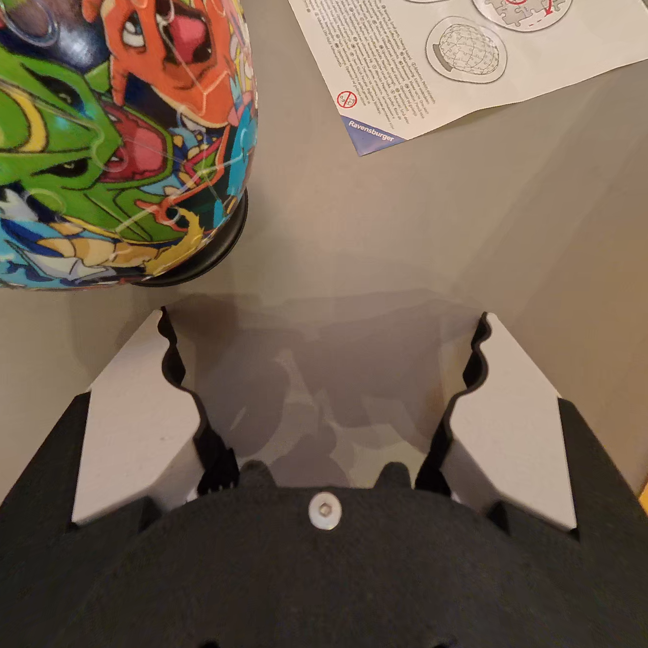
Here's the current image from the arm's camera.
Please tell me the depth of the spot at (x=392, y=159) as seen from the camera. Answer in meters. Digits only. 0.155
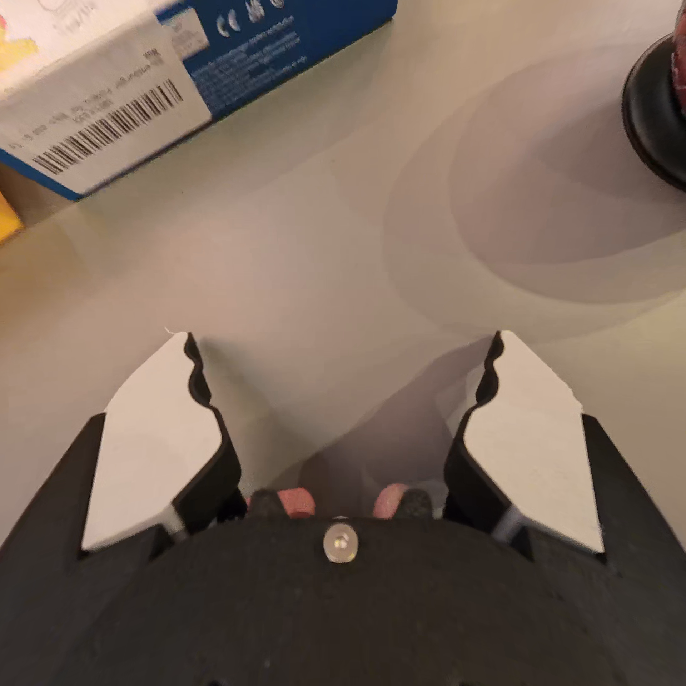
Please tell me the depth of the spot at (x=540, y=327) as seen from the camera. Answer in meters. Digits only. 0.134
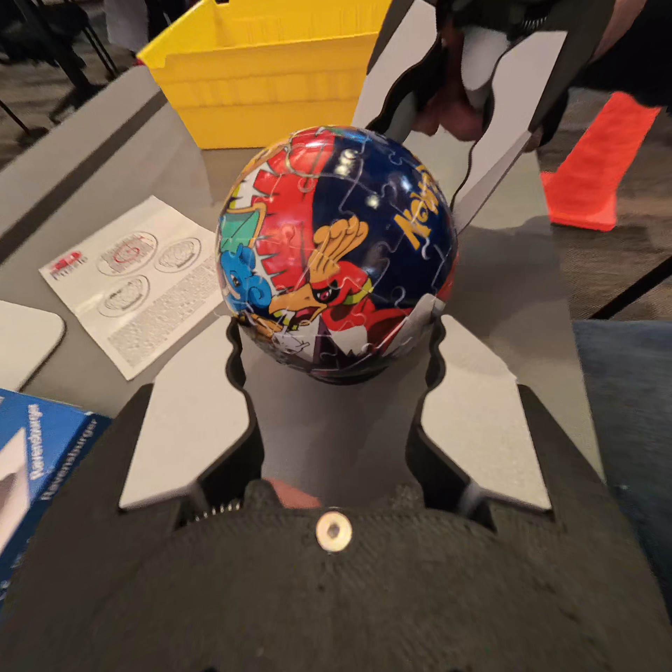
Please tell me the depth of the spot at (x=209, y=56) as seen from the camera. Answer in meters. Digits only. 0.291
